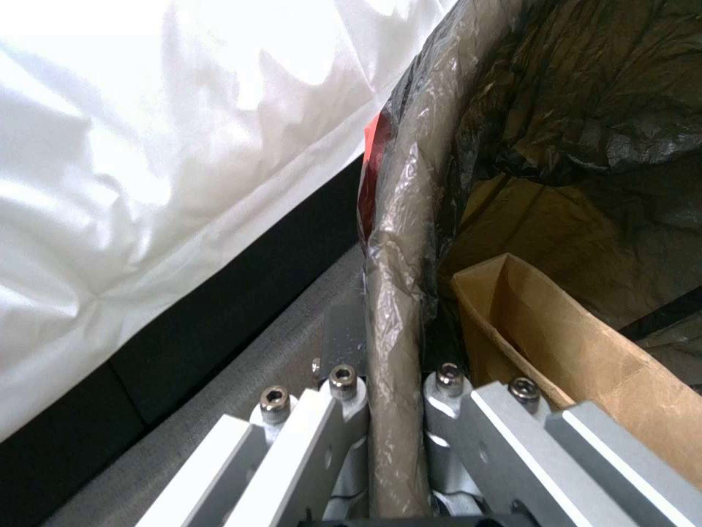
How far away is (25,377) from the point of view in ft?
0.841

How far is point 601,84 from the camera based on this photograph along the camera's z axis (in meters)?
0.171

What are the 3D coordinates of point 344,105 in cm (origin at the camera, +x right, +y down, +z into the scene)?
(-0.6, -13.2, 38.5)

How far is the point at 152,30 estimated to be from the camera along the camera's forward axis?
0.846 feet

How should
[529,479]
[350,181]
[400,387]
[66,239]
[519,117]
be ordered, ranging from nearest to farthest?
[529,479], [400,387], [519,117], [66,239], [350,181]

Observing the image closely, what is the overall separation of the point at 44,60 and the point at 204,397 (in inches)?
10.98

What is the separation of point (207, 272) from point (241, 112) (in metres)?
0.118

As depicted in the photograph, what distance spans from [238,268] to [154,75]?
172 millimetres

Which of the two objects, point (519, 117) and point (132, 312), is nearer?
point (519, 117)

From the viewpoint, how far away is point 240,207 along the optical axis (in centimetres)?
35.0

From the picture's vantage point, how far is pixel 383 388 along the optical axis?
0.304 ft

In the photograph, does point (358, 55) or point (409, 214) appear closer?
point (409, 214)

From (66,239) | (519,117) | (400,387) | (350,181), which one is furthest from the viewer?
(350,181)

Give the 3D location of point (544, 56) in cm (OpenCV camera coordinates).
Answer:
(8.5, -7.0, 15.6)

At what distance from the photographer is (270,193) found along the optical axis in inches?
14.54

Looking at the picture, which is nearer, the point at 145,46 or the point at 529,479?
the point at 529,479

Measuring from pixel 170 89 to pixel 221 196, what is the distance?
80 millimetres

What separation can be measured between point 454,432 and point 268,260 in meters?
0.354

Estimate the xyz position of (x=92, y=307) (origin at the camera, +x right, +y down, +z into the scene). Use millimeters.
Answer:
(-198, 22, 272)

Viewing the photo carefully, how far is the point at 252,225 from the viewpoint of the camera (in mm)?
369

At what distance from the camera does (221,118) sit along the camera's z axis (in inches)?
11.43

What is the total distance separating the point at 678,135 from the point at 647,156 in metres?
0.013

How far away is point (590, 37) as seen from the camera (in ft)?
0.501
